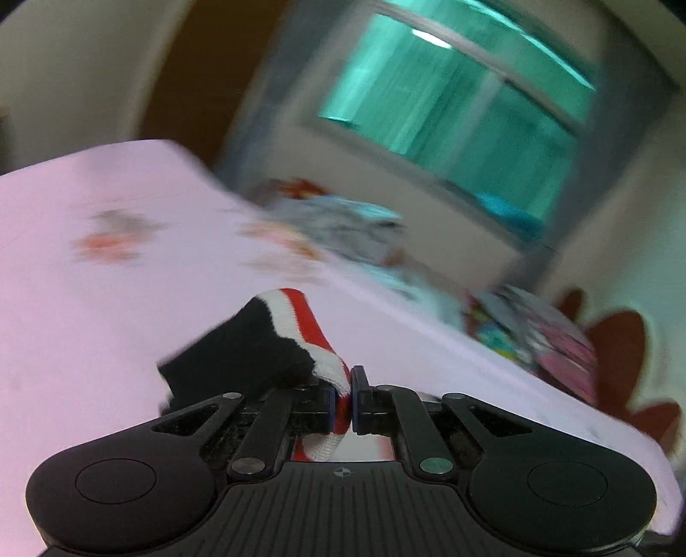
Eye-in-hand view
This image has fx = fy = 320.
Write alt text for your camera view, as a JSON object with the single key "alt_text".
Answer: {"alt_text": "A black gripper holding a dark cloth with red and white stripes above a pale pink bed, with piles of clothes and a window in the blurry background."}
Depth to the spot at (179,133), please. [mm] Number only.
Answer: 1671
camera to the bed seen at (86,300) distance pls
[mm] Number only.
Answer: 213
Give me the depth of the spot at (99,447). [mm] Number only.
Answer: 54
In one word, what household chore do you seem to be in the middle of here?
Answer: Laundry
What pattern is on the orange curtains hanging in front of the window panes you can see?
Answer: They're teal-green, with no clear pattern.
